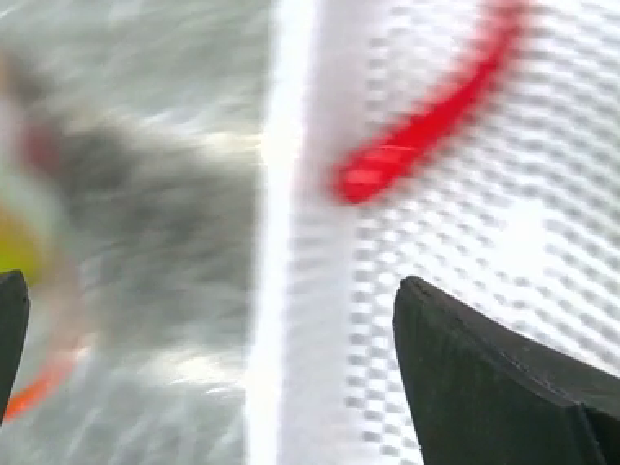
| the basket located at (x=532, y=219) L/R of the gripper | right |
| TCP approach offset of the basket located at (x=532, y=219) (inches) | 5 |
